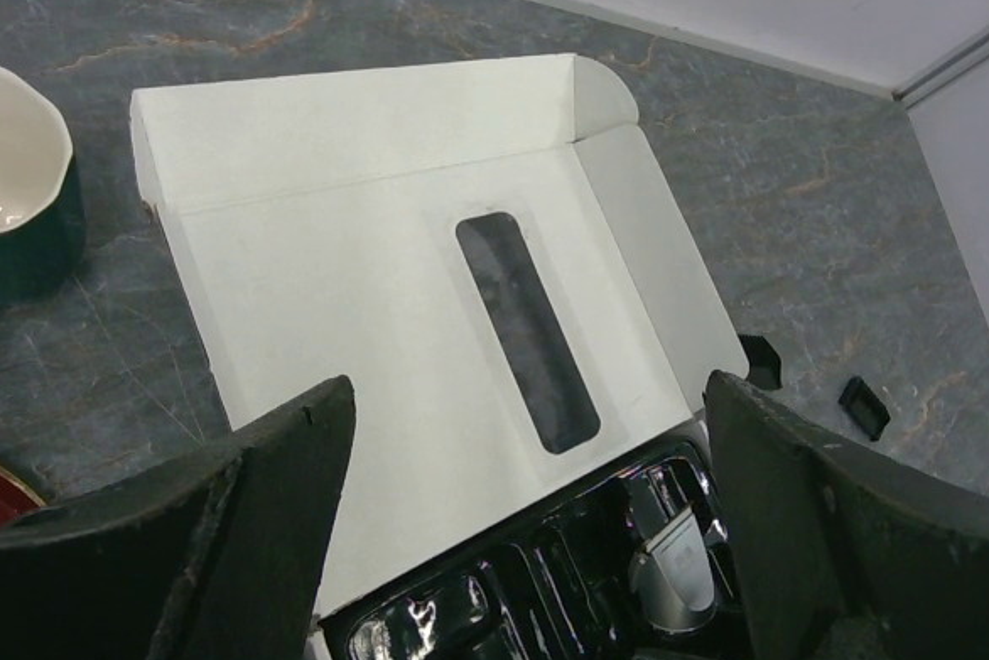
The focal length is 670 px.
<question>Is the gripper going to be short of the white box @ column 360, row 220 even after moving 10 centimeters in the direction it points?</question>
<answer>yes</answer>
